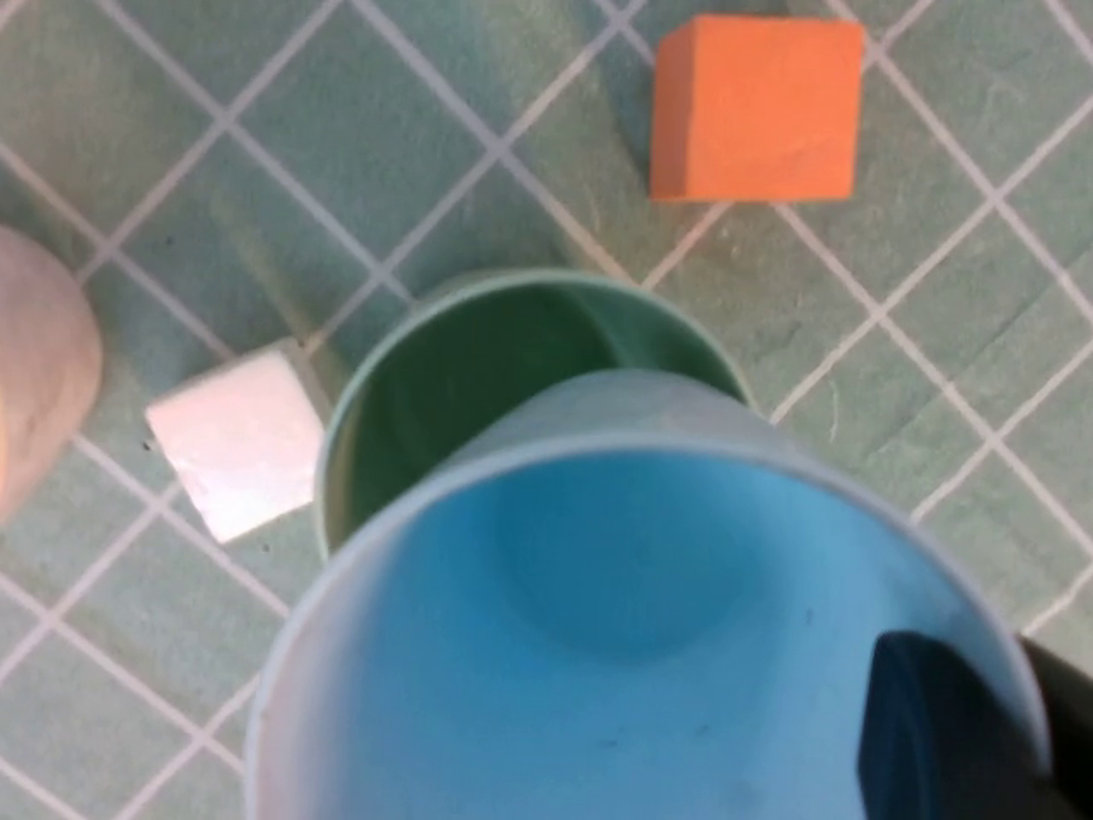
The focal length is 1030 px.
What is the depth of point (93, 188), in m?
0.24
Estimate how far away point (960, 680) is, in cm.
9.9
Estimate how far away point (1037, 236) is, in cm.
28.9
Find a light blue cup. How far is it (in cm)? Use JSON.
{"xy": [673, 696], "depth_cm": 16.1}
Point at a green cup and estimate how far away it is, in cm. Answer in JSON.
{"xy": [499, 337], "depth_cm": 25.1}
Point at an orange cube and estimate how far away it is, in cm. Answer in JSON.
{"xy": [757, 94], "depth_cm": 22.8}
